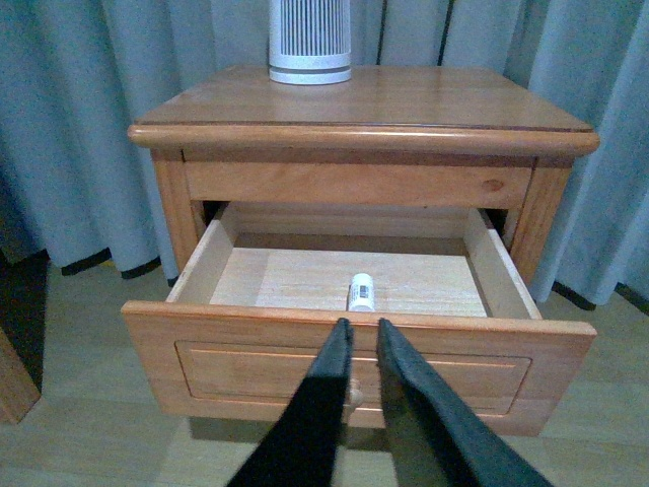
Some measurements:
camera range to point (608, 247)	83.6 cm
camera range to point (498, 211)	49.8 cm
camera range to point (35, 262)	100.4 cm
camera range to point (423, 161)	43.2 cm
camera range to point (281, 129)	41.3 cm
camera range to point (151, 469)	58.7 cm
